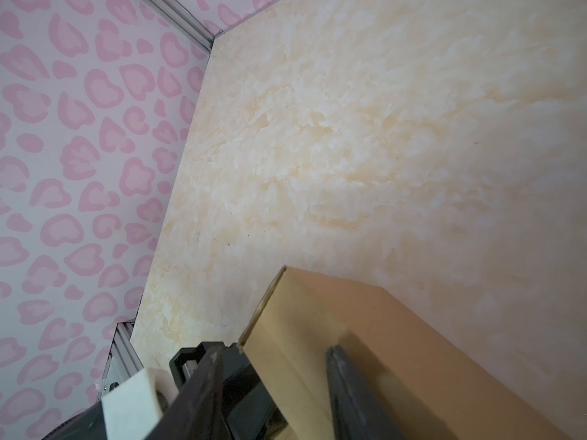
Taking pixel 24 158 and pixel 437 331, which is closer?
pixel 437 331

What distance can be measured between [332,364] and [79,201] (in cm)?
64.8

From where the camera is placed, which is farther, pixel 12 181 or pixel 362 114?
pixel 12 181

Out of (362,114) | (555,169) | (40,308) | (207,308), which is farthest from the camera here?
(40,308)

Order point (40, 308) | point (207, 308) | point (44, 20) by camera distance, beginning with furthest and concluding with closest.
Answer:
point (40, 308) > point (44, 20) > point (207, 308)

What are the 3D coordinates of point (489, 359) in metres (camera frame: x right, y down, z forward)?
(0.138, 0.093, 0.187)

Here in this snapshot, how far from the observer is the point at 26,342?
47.8cm

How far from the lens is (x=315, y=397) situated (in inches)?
4.00

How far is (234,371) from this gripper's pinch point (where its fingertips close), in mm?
84

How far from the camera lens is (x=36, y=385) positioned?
1.650 feet

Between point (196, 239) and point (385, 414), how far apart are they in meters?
0.445

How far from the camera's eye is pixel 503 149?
0.682 ft

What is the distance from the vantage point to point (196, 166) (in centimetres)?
51.4

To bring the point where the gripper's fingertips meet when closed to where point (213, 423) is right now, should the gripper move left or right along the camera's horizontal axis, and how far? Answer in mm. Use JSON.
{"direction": "left", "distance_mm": 17}

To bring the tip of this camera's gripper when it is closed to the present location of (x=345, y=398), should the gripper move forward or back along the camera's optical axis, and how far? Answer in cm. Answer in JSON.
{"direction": "back", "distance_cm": 2.0}

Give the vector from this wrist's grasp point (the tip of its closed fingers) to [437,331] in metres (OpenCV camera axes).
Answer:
(0.123, 0.033, 0.114)

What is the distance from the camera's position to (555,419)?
0.164 m

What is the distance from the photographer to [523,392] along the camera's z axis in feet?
0.572

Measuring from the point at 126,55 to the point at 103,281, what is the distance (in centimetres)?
49.6

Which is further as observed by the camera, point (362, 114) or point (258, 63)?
point (258, 63)

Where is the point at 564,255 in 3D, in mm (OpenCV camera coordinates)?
(177, 22, 177)

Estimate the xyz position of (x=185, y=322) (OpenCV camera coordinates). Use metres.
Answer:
(-0.193, 0.172, 0.423)

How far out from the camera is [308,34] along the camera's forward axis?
379 millimetres

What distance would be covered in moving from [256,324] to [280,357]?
0.068ft

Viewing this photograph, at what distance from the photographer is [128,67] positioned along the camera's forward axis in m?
0.531

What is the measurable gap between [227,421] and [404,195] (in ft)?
0.728

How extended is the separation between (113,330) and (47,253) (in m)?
0.244
